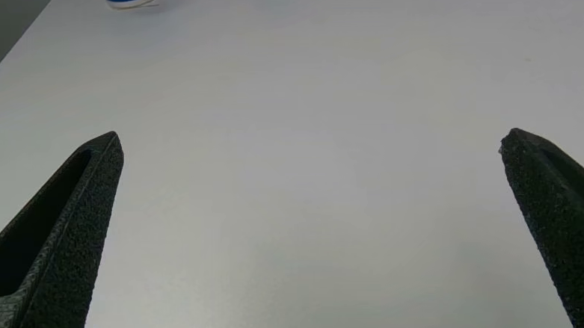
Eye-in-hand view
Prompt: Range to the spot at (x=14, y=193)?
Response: Approximately 31.4cm

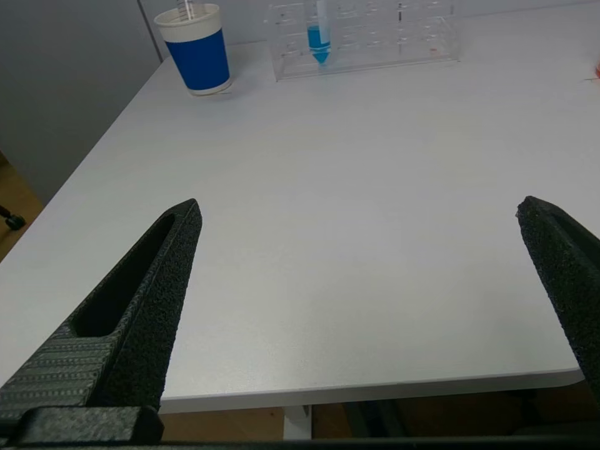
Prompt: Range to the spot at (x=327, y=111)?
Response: Approximately 44.1cm

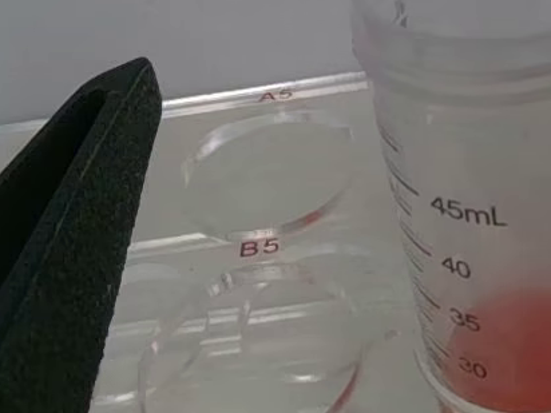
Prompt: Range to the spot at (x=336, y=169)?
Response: Approximately 24.4cm

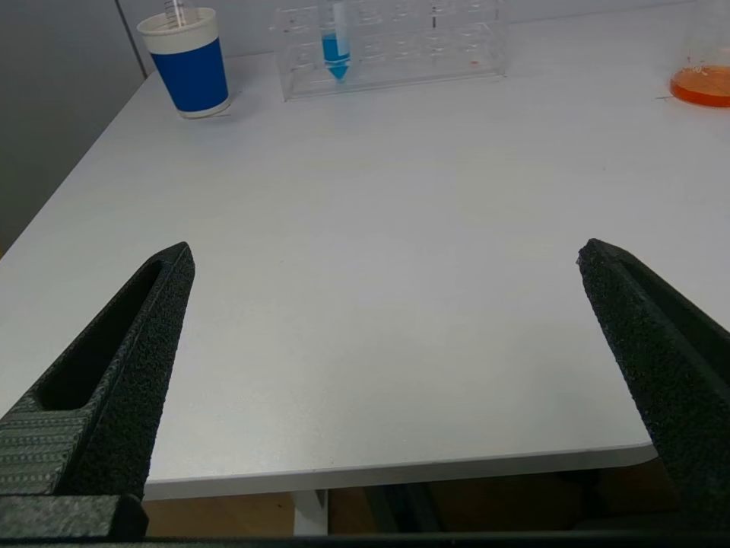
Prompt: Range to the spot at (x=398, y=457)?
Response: Approximately 21.9cm

